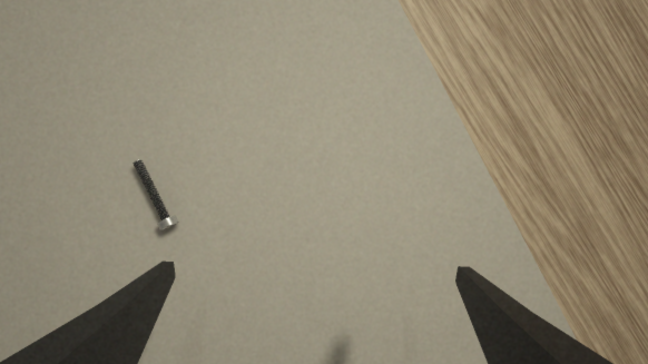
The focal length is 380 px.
<question>What's the z-distance of the bolt at column 155, row 196 from the camera, in cm? No need to be exact. Spell it out.</question>
<answer>nineteen centimetres</answer>
<question>which one closer to camera, the surface at column 553, row 125 or the surface at column 194, row 271?</question>
<answer>the surface at column 194, row 271</answer>
<question>From the camera, how far is the surface at column 549, row 250, in cm? No need to be exact. Spell it out.</question>
<answer>twenty-four centimetres</answer>
<question>In this image, which is closer: the surface at column 613, row 168 or the surface at column 273, row 105?</question>
<answer>the surface at column 273, row 105</answer>
<question>Quick one: depth of the surface at column 503, row 238, in cm? No need to be exact. Spell it out.</question>
<answer>twenty-three centimetres</answer>
